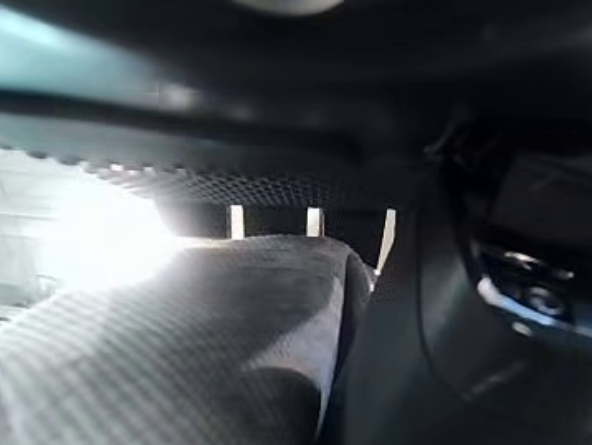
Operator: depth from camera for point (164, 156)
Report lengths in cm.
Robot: 6.7
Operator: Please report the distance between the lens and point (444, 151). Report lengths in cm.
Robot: 6.2
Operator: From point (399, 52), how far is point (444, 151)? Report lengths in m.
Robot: 0.014
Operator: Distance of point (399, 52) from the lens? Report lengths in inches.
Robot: 2.1
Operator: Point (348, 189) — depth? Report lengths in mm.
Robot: 71
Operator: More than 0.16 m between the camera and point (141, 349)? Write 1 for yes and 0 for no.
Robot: 0
